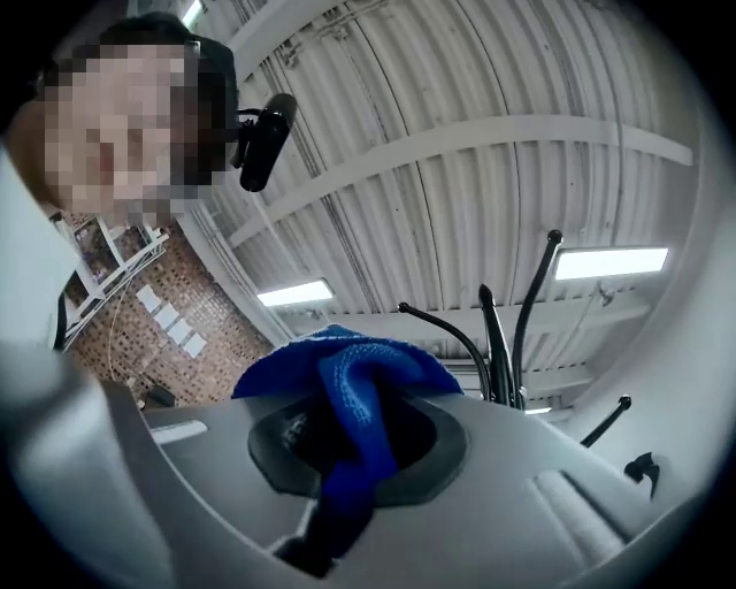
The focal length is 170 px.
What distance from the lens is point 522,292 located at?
1522mm

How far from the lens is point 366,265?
2.032 meters

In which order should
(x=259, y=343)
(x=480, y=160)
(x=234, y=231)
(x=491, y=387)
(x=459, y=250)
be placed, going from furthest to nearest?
(x=259, y=343)
(x=234, y=231)
(x=459, y=250)
(x=480, y=160)
(x=491, y=387)

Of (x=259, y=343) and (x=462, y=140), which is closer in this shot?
(x=462, y=140)

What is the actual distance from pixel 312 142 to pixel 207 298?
8.257ft

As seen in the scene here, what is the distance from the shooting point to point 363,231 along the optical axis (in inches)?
69.59

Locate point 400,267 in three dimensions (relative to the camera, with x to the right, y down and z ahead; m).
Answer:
(0.396, -0.266, 1.898)

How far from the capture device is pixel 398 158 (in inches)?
40.77

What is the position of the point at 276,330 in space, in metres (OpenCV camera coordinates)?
(-1.656, 0.738, 3.012)

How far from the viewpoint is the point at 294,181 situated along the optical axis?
5.289 feet

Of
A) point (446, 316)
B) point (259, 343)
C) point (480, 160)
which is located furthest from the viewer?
point (259, 343)

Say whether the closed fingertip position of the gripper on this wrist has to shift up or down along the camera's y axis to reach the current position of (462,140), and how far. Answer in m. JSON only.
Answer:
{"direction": "up", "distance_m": 1.030}

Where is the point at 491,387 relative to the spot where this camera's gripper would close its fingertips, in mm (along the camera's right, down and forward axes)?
(170, 70, 71)

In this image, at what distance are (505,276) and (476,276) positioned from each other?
30.9 centimetres

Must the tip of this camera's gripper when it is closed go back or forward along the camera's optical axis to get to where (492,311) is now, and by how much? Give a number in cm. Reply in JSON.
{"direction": "forward", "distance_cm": 16.1}

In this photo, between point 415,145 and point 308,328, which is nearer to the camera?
point 415,145

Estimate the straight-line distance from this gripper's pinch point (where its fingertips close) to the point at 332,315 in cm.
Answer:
277.9

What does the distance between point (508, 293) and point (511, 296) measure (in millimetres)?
44

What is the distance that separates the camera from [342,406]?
0.066 metres

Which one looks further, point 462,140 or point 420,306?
point 420,306

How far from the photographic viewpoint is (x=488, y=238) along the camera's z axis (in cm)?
136.1

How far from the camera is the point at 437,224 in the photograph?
1.470 meters

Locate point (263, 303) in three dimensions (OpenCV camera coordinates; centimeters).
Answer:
(-128.8, 15.0, 203.3)

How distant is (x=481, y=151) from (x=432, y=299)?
1.579m

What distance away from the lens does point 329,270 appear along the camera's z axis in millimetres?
2258

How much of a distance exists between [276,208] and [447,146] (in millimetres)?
1590

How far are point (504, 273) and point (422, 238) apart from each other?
923mm
